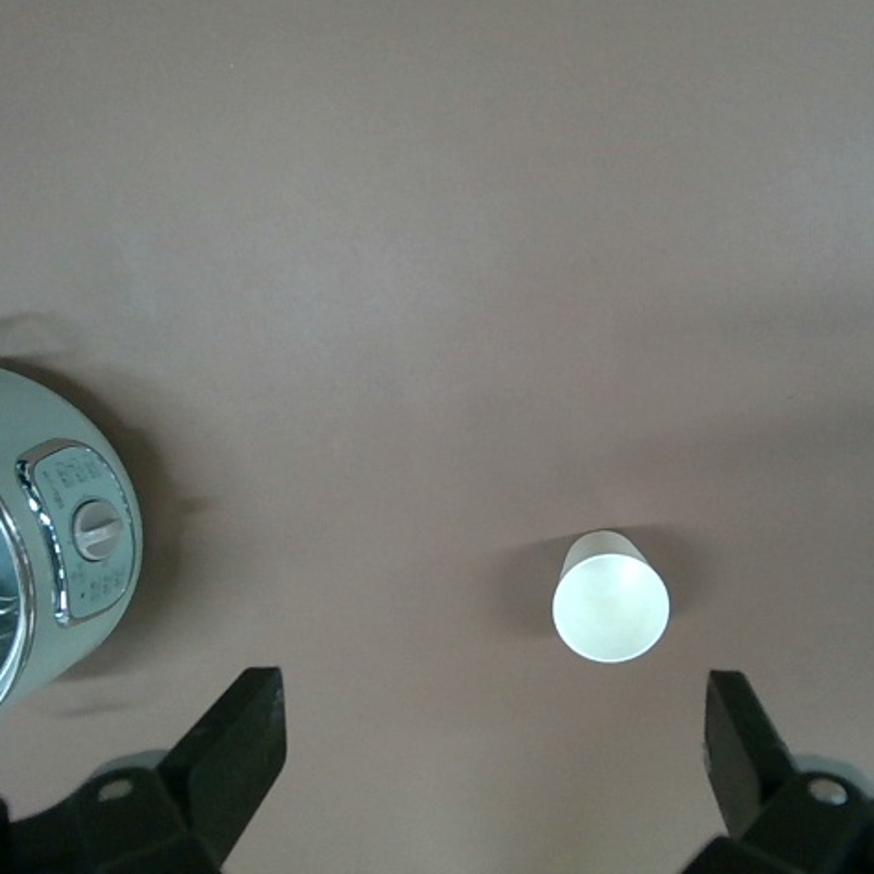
Input: How much jaw opening does the cup seen at [610, 606] require?
A: 5.0 inches
B: 8.3 inches
C: 13.8 inches
D: 3.0 inches
Output: D
